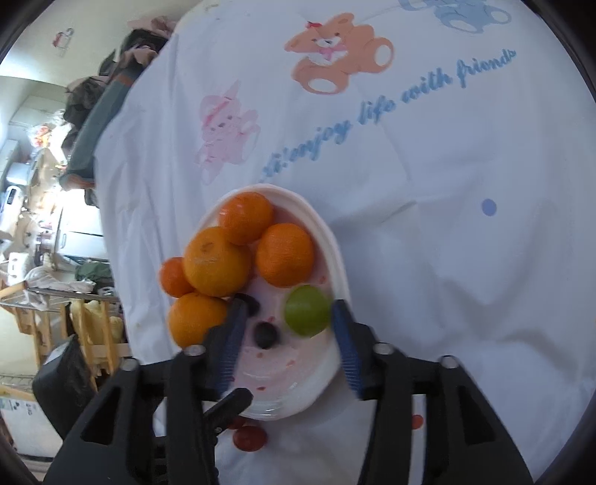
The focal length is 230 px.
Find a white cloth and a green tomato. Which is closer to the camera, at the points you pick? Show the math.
White cloth: at (458, 202), depth ≈ 10.5 cm
Green tomato: at (307, 312), depth ≈ 14.0 cm
Compare the depths: 10.5 < 14.0
Answer: white cloth
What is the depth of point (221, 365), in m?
0.07
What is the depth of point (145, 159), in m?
0.36
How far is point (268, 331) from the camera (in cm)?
17.0
